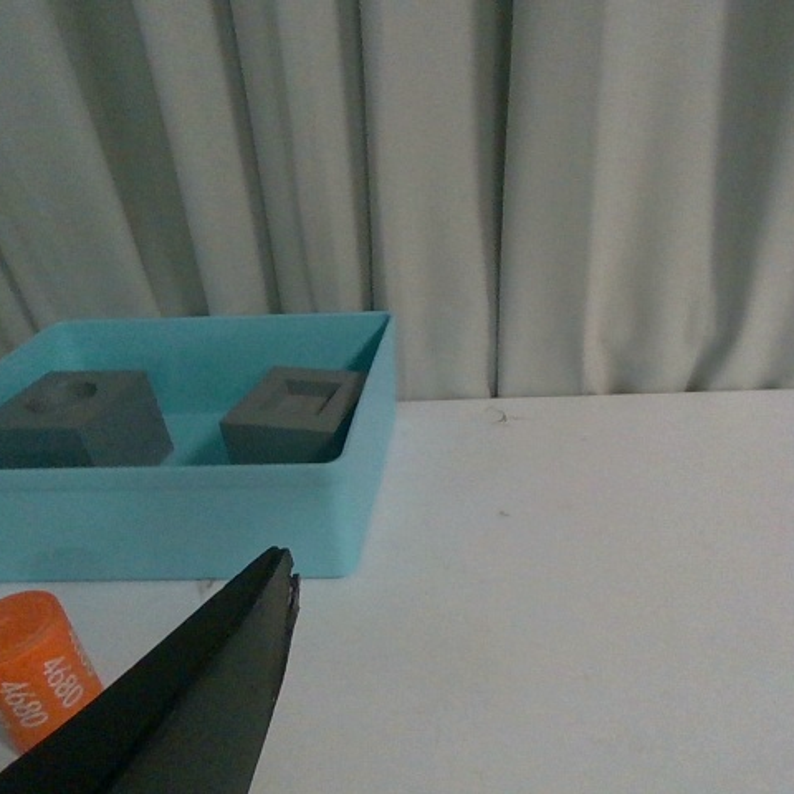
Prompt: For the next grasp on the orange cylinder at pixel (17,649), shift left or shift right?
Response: Left

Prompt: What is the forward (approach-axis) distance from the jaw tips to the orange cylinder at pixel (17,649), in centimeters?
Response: 14.0 centimetres

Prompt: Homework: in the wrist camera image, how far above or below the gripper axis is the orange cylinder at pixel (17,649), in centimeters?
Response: Down by 19.4 centimetres

